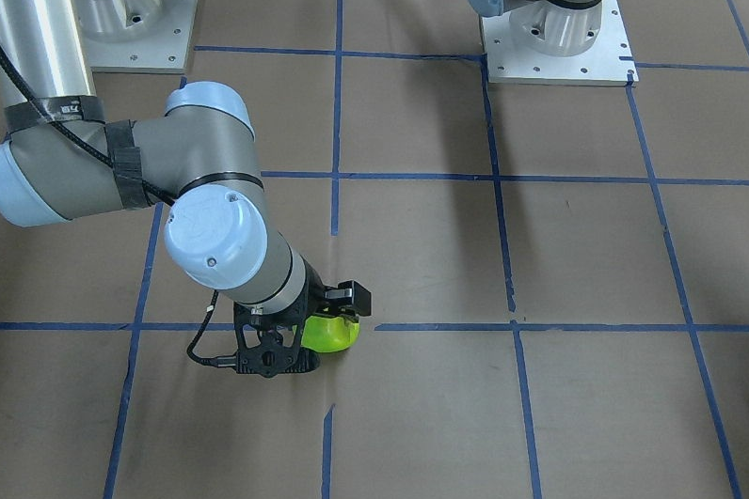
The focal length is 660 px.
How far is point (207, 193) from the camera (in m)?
0.527
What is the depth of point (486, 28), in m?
1.119
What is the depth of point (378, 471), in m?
0.767
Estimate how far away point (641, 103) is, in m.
1.071
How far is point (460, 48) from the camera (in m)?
1.109
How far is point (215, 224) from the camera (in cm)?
51.6
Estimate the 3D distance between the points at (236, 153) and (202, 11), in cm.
66.0
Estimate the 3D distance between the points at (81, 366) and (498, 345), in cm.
52.4
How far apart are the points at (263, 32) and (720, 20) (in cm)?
80.5
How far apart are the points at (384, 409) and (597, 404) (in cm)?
26.8
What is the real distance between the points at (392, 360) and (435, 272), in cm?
13.9
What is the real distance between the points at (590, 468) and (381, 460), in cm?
24.8
